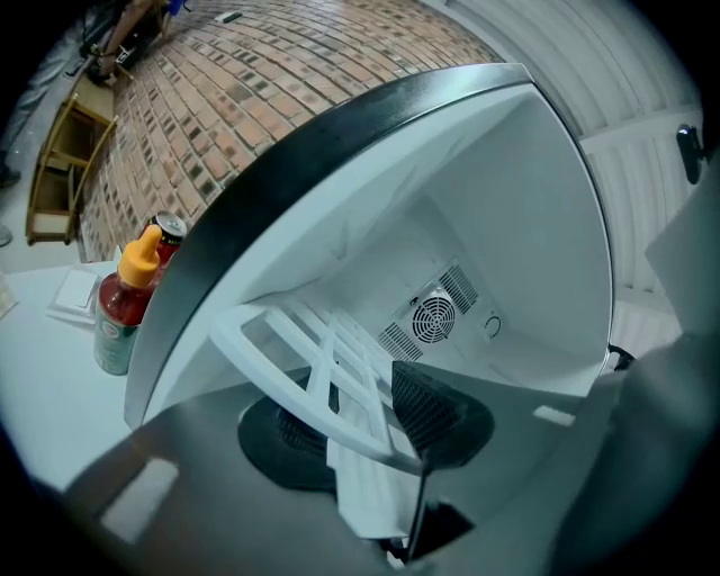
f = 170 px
(1) need distance the surface at <296, 173> to the surface at <424, 317>
Solution: 11in.
(2) Say which is more distant from the camera: the surface at <251, 146> or the surface at <476, 244>.
Solution: The surface at <251, 146>.
(3) Please tell me the depth of the round fan grille as seen from the camera.
Solution: 10in.
